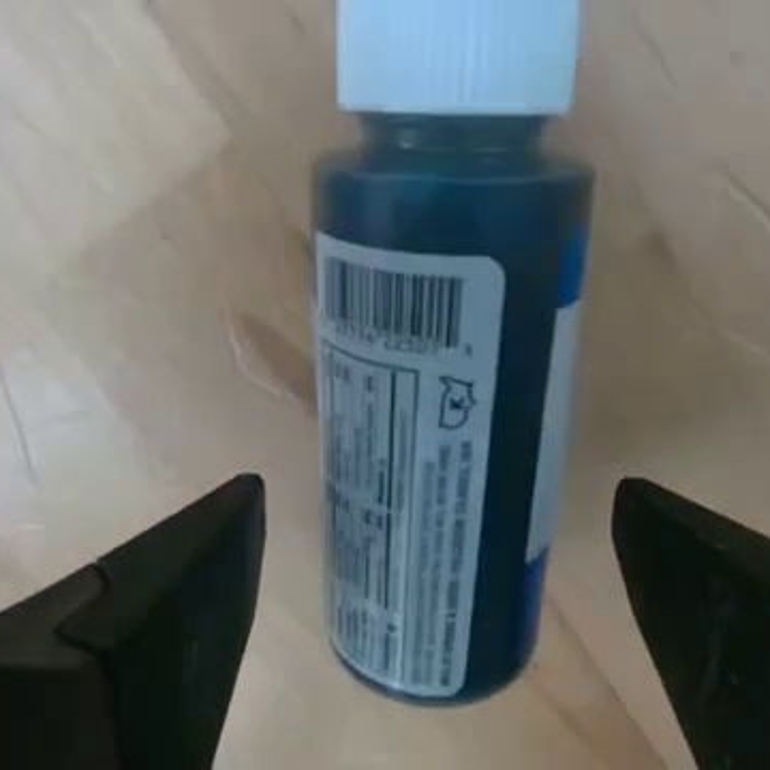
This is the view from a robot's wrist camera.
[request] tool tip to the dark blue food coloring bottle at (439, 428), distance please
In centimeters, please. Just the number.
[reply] 3.2
